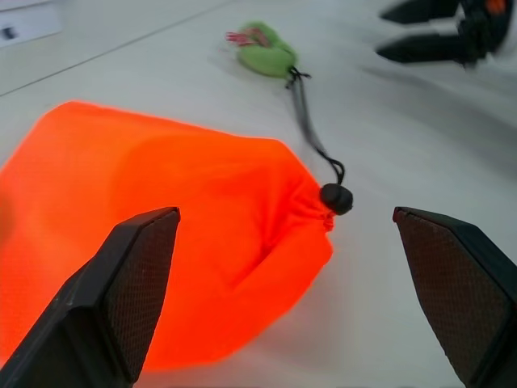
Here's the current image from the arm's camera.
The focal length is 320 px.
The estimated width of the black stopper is 17 millimeters.
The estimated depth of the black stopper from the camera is 151 millimeters.
